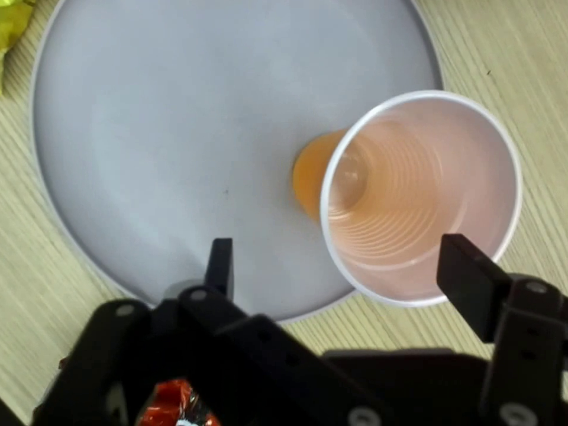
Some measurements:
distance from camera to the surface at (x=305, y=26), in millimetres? 283
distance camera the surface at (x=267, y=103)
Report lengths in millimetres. 287
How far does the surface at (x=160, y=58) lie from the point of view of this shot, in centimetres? 26.9
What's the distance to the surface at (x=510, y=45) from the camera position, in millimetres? 315
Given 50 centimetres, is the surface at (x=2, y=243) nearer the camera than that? yes
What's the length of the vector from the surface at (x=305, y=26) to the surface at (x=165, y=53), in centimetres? 9.1
